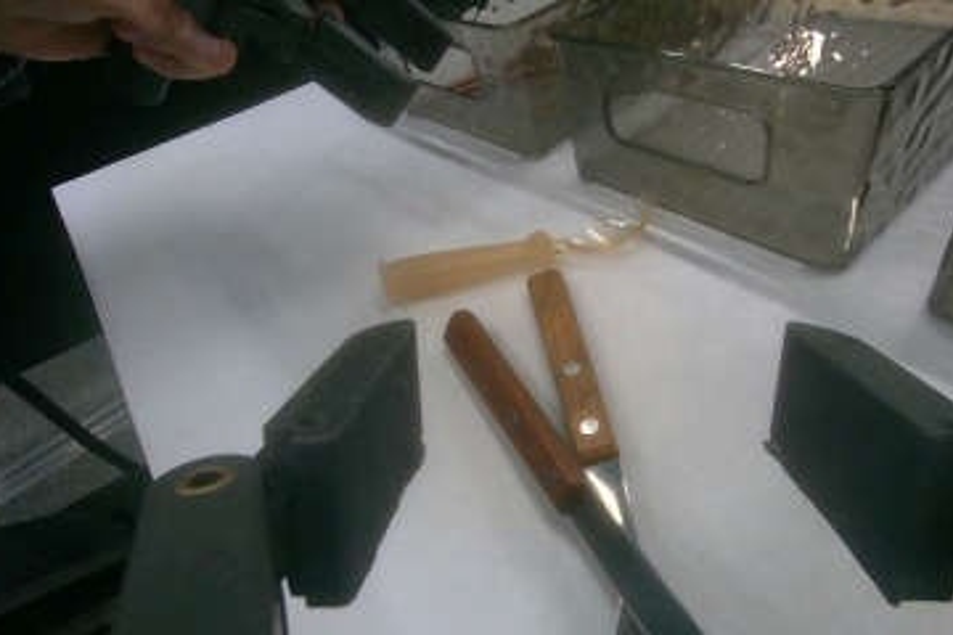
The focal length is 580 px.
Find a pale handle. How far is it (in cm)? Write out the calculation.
Pixel: (419, 276)
Edge pixels: (382, 285), (553, 247)
Span in the image = sqrt((553 - 382)^2 + (285 - 247)^2) = 175 px
True span ≈ 8.0 cm
Distance from the camera = focal length * true span / span in the image = 580 * 8.0 / 175 = 26.5 cm
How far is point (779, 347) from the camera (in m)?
0.21
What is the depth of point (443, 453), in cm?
20.2
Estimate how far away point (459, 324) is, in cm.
22.7
